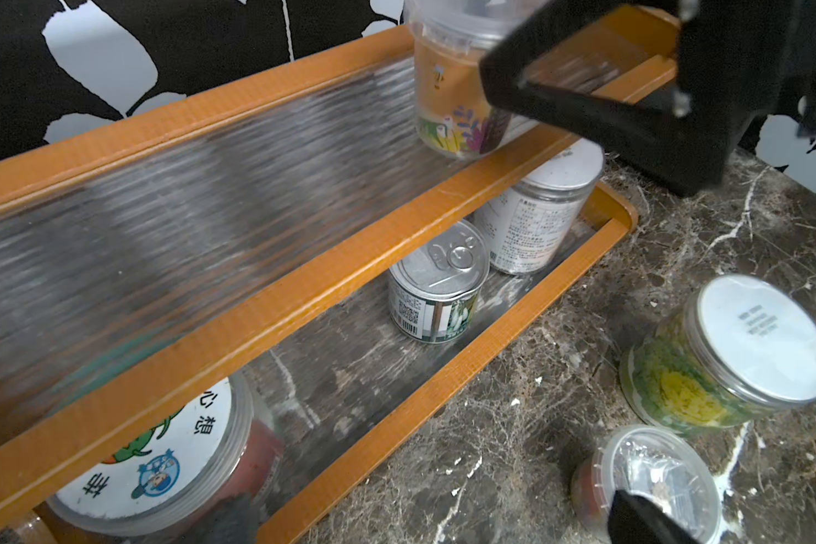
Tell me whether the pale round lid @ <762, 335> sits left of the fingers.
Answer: no
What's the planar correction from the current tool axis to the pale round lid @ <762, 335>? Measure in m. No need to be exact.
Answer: 0.21 m to the right and 0.04 m down
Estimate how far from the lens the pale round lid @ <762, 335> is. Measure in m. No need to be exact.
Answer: 0.23 m
